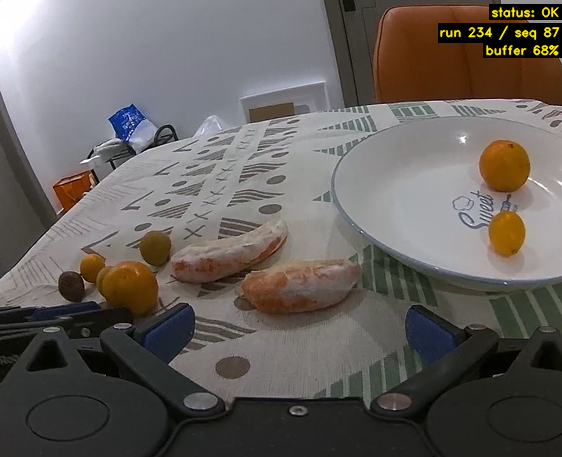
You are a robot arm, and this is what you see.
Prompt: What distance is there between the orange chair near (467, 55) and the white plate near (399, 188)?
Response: 0.589 m.

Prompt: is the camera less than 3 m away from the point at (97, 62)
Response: Yes.

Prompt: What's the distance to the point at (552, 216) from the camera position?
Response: 0.173 m.

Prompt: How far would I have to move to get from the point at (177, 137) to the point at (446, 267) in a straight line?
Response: 1.958 m.

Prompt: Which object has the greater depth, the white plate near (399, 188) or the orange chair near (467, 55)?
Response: The orange chair.

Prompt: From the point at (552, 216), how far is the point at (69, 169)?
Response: 2.804 m.

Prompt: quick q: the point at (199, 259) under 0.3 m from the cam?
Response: Yes.

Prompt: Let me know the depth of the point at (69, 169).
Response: 2.204 m.

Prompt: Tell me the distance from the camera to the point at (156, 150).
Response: 0.555 m.

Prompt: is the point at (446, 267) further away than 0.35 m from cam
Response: No.

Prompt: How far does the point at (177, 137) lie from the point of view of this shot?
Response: 1.897 m.

